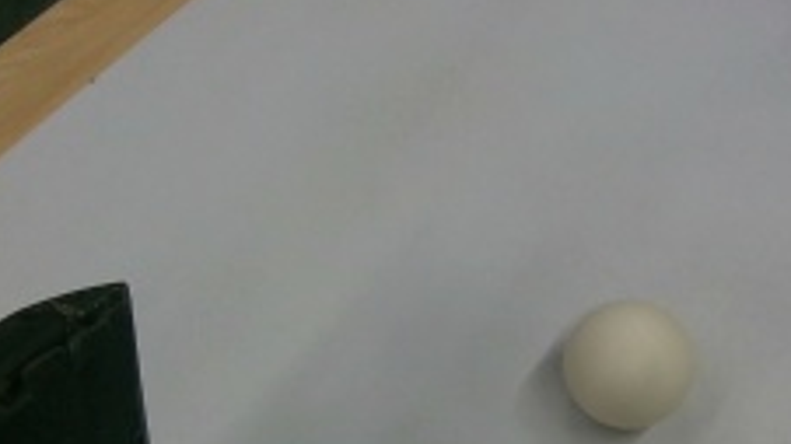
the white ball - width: 0.037 m.
